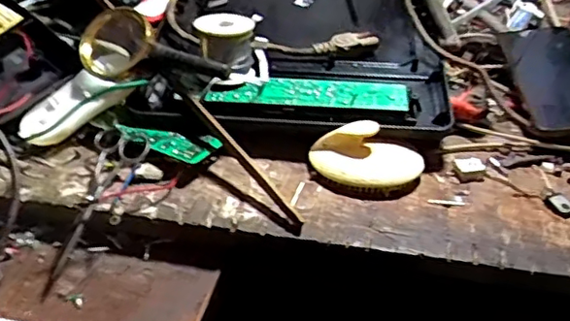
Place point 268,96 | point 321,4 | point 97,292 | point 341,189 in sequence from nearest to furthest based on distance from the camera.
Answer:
point 97,292 < point 341,189 < point 268,96 < point 321,4

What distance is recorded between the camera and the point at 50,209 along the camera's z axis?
472 millimetres

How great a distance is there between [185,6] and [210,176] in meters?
0.245

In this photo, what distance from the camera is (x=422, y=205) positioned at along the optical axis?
0.483m

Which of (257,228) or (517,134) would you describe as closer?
(257,228)

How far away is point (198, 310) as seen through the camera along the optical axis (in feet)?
1.418

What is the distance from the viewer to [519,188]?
504 mm

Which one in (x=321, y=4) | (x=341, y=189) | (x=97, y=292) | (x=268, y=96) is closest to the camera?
(x=97, y=292)

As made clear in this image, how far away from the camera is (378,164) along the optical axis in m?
0.498

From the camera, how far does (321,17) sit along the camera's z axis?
93.9 cm

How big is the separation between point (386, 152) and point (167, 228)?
0.189 metres

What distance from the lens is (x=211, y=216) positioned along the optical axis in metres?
0.463

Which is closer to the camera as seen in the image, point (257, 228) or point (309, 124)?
point (257, 228)

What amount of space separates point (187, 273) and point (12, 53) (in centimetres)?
26.6

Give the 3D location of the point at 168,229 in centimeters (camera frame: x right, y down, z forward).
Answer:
(-8.9, 5.3, 46.7)

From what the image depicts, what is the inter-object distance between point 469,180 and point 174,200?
24.4 cm

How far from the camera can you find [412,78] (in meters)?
0.577

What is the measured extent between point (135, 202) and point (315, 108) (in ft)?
0.559

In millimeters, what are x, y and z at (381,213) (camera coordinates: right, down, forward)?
(75, 42, 474)

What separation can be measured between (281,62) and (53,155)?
0.721 ft

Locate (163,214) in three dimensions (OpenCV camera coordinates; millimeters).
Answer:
(-92, 41, 463)

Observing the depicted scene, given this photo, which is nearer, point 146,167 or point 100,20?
point 146,167

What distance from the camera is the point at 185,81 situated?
21.57 inches
